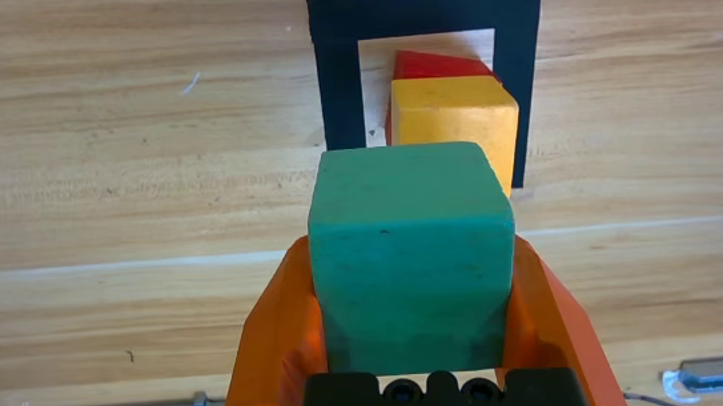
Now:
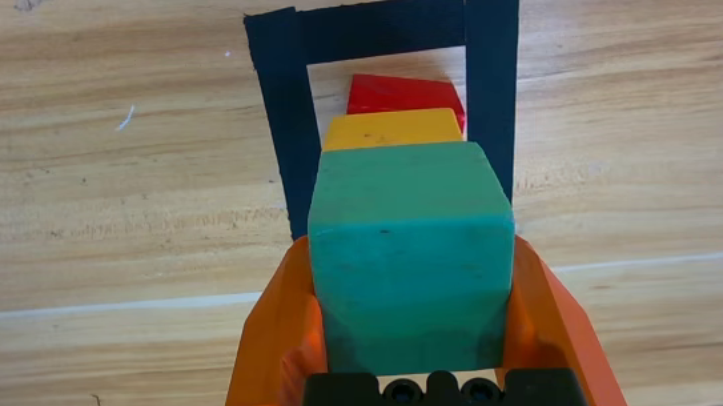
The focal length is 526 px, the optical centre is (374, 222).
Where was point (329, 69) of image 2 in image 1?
[377, 45]
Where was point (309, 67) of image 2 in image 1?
[360, 42]
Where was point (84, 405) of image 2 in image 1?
[117, 361]
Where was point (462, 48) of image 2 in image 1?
[492, 31]
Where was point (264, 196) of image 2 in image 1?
[308, 158]
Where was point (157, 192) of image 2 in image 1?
[212, 153]
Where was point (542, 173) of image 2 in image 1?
[552, 143]
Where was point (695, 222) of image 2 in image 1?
[677, 190]
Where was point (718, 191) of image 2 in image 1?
[696, 162]
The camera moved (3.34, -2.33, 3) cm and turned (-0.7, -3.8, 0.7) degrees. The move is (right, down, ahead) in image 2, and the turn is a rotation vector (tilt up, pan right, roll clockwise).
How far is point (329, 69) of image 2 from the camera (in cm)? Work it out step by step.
In image 1: (377, 45)
Lens distortion: small
Corrected for the turn = (377, 45) rotated by (0.7, 3.8, -0.7) degrees = (410, 37)
Shift in x = 410 - 329 = 81 px
Pixels from centre = 410 - 374 = 36 px
Depth = (focal length * move right - pixels from centre * move ahead) / shift = (526 * 3.34 - 36 * 3) / 81 = (1756.84 - 108) / 81 = 1648.84 / 81 = 20.4 cm
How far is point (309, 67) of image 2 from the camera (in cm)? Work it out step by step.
In image 1: (360, 42)
Lens distortion: small
Corrected for the turn = (360, 42) rotated by (0.7, 3.8, -0.7) degrees = (393, 35)
Shift in x = 393 - 309 = 84 px
Pixels from centre = 393 - 374 = 19 px
Depth = (focal length * move right - pixels from centre * move ahead) / shift = (526 * 3.34 - 19 * 3) / 84 = (1756.84 - 57) / 84 = 1699.84 / 84 = 20.2 cm
